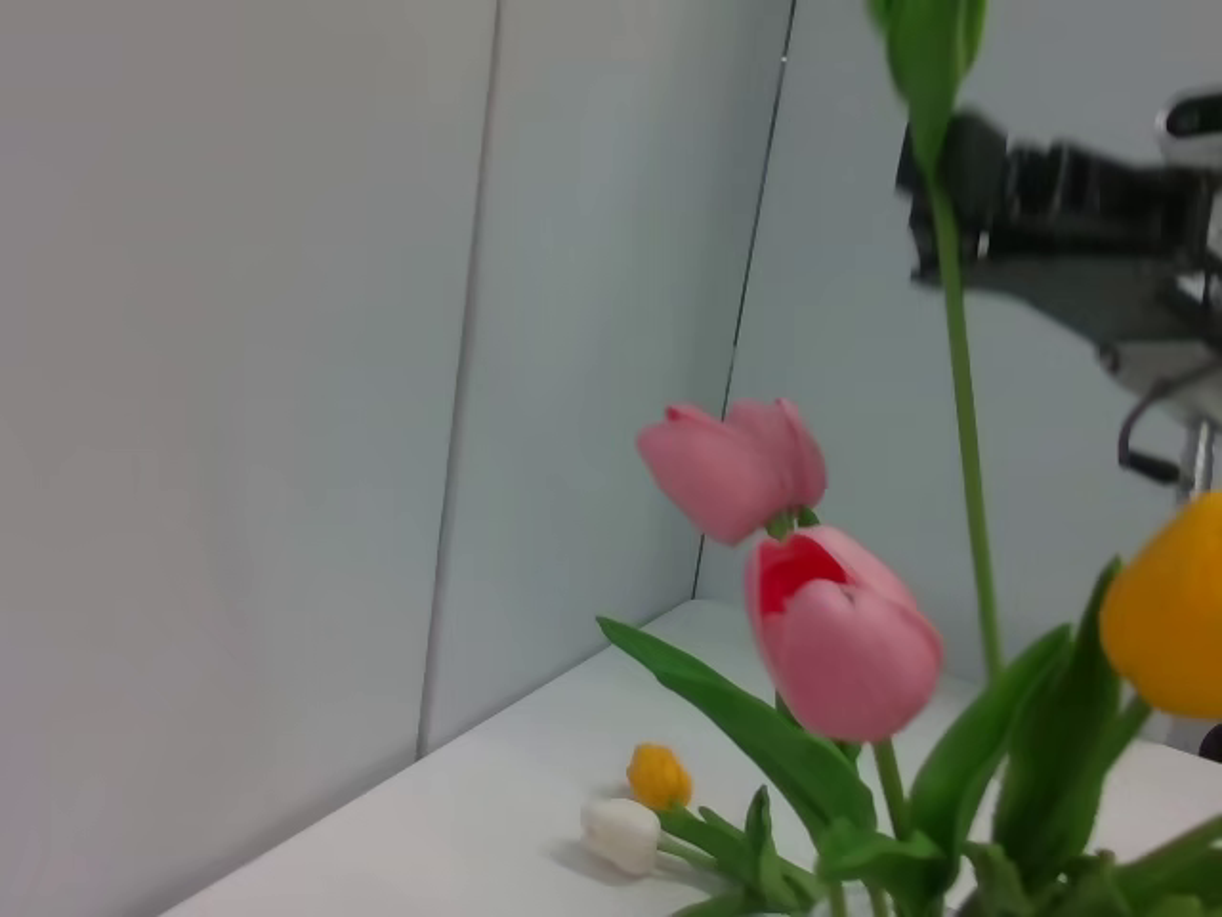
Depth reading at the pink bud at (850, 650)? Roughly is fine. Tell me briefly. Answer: Roughly 216 mm from the viewpoint.
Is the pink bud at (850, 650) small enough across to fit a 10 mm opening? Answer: no
